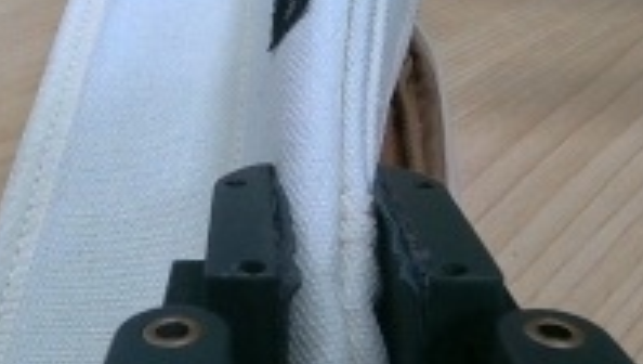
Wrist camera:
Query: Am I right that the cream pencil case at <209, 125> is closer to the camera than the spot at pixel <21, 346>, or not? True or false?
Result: false
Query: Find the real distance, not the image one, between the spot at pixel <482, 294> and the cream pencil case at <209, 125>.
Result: about 4.9 in
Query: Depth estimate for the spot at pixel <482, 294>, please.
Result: about 3.3 in
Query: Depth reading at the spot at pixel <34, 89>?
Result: about 8.1 in
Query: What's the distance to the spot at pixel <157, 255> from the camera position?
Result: about 6.8 in
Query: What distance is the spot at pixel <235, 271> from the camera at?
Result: about 3.3 in
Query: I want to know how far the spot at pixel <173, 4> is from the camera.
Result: about 8.7 in
